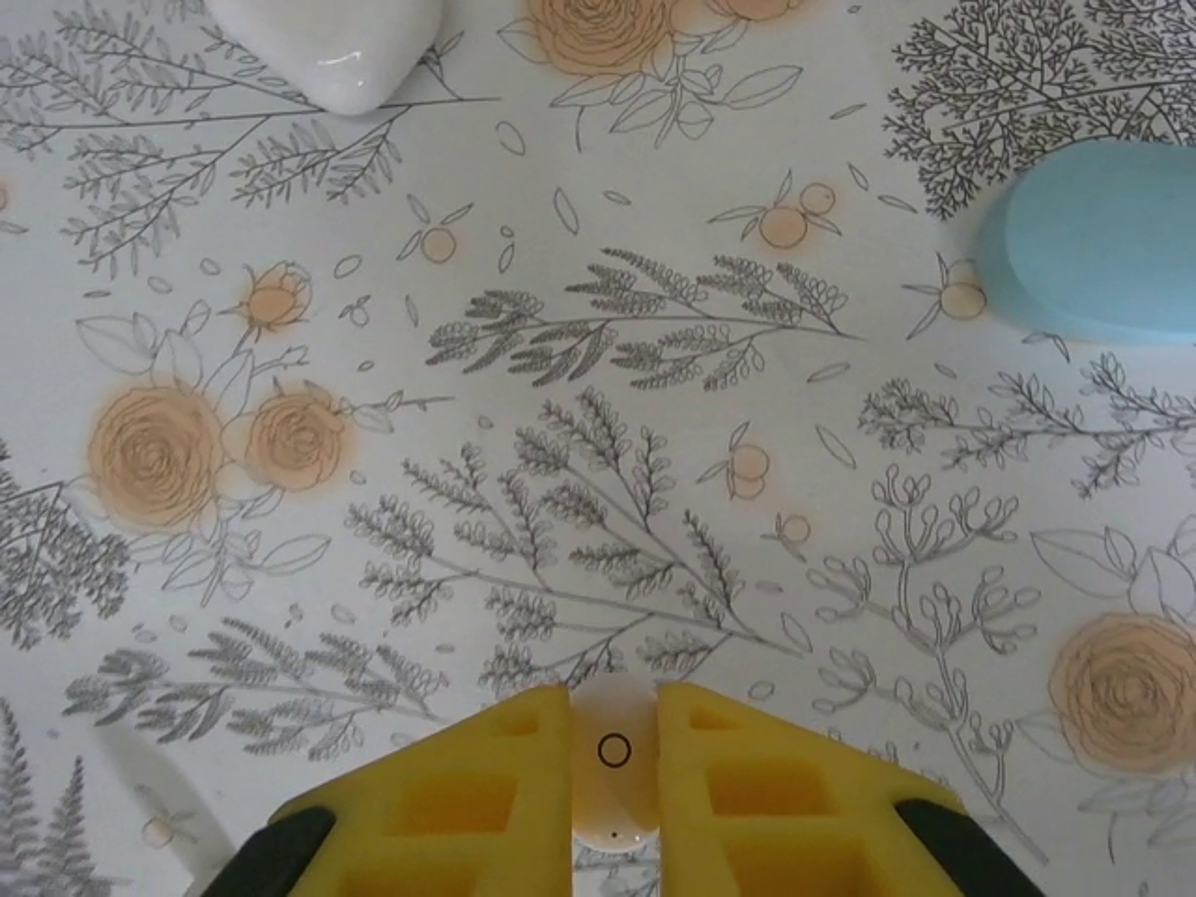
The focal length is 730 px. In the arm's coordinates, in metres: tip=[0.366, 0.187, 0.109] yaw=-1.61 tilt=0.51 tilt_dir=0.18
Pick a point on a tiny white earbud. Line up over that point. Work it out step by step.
Tiny white earbud: pixel (615, 782)
Where the gripper would land: (612, 726)
Gap right in the picture: about 0.000 m
Gap up in the picture: about -0.007 m
Picture right, in the arm's axes = (cos(yaw), sin(yaw)) = (cos(-1.61), sin(-1.61)) = (-0.039, -0.999)
Picture up, in the arm's axes = (-sin(yaw), cos(yaw)) = (0.999, -0.039)
Move = gap right * picture right + gap up * picture up = 0.000 * (-0.039, -0.999) + (-0.007) * (0.999, -0.039) = (-0.007, 0.000) m
New position = tip + move = (0.366, 0.187) + (-0.007, 0.000) = (0.359, 0.187) m
Length of the move = sqrt((-0.007)^2 + 0.000^2) = 0.007 m
Lined up before the move (within 0.02 m)? 0.007 < 0.02, so yes
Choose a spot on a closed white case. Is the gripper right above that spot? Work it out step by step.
Closed white case: pixel (327, 45)
Where the gripper would land: (612, 726)
Gap right in the picture: about -0.075 m
Gap up in the picture: about 0.140 m
Picture right, in the arm's axes = (cos(yaw), sin(yaw)) = (cos(-1.61), sin(-1.61)) = (-0.039, -0.999)
Picture up, in the arm's axes = (-sin(yaw), cos(yaw)) = (0.999, -0.039)
Move = gap right * picture right + gap up * picture up = -0.075 * (-0.039, -0.999) + 0.140 * (0.999, -0.039) = (0.143, 0.069) m
New position = tip + move = (0.366, 0.187) + (0.143, 0.069) = (0.509, 0.256) m
Length of the move = sqrt(0.143^2 + 0.069^2) = 0.159 m
Lined up (within 0.02 m)? 0.159 >= 0.02, so no
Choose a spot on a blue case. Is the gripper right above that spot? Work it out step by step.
Blue case: pixel (1103, 245)
Where the gripper would land: (612, 726)
Gap right in the picture: about 0.099 m
Gap up in the picture: about 0.080 m
Picture right, in the arm's axes = (cos(yaw), sin(yaw)) = (cos(-1.61), sin(-1.61)) = (-0.039, -0.999)
Picture up, in the arm's axes = (-sin(yaw), cos(yaw)) = (0.999, -0.039)
Move = gap right * picture right + gap up * picture up = 0.099 * (-0.039, -0.999) + 0.080 * (0.999, -0.039) = (0.076, -0.102) m
New position = tip + move = (0.366, 0.187) + (0.076, -0.102) = (0.442, 0.085) m
Length of the move = sqrt(0.076^2 + (-0.102)^2) = 0.127 m
Lined up (within 0.02 m)? 0.127 >= 0.02, so no
